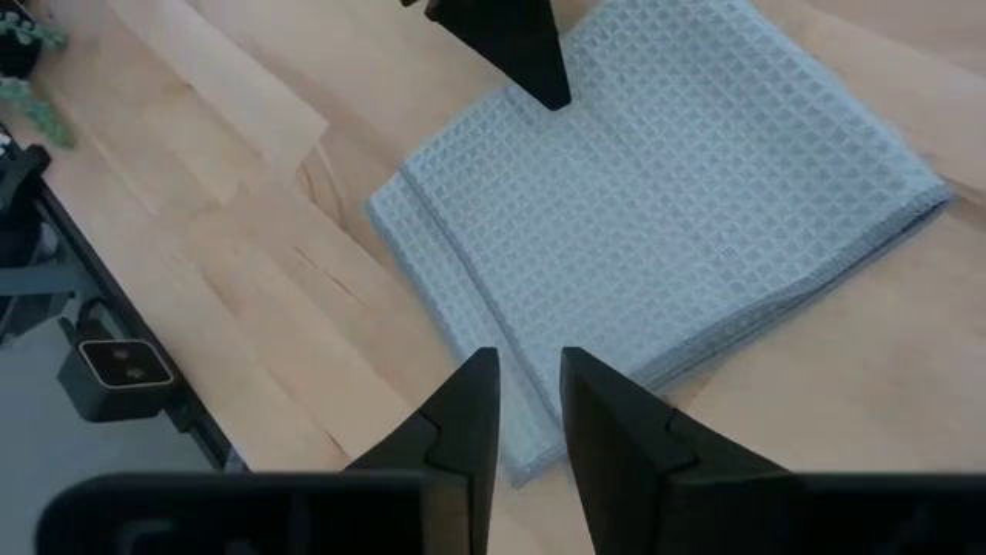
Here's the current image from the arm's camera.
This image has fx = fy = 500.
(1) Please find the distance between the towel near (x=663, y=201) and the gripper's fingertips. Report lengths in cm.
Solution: 15.7
